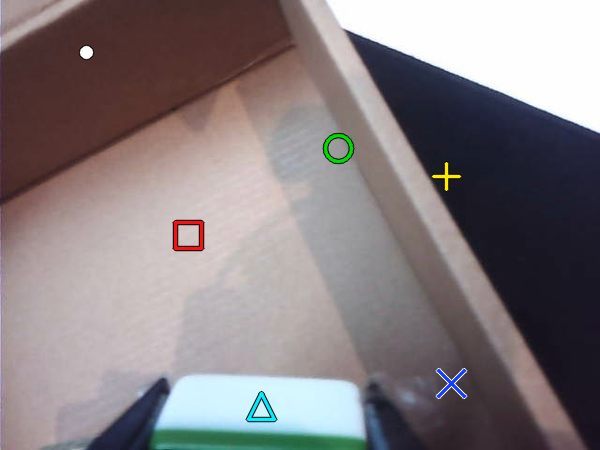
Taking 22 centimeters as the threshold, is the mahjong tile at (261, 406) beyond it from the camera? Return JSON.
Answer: {"value": false}
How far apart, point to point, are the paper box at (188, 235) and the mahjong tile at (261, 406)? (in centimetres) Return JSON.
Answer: {"value_cm": 8.6}
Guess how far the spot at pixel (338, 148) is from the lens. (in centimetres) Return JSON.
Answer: {"value_cm": 15.7}
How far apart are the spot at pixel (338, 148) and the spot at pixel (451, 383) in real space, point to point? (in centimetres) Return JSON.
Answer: {"value_cm": 8.8}
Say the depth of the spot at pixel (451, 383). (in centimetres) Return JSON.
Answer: {"value_cm": 13.2}
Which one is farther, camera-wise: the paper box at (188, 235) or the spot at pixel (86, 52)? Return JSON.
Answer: {"value": "paper box at (188, 235)"}
